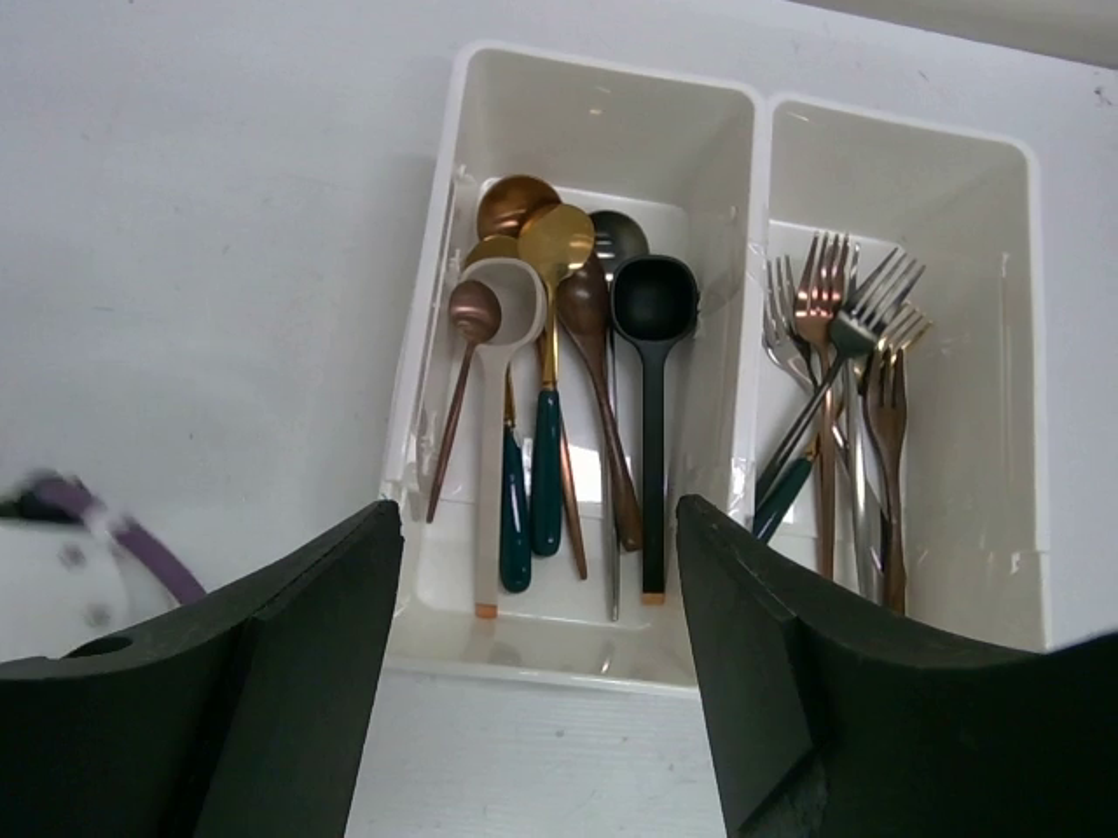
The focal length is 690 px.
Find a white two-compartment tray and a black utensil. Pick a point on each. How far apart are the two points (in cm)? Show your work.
White two-compartment tray: at (727, 175), depth: about 33.4 cm
Black utensil: at (654, 295), depth: about 35.5 cm
Difference across the image: about 6.4 cm
Depth difference = 35.5 - 33.4 = 2.1 cm
Distance = sqrt(difference across the image^2 + depth difference^2) = sqrt(6.4^2 + 2.1^2) = 6.7 cm
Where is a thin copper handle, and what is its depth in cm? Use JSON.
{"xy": [467, 357], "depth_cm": 34.0}
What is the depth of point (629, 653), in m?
0.323
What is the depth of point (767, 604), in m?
0.086
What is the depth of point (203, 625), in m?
0.081
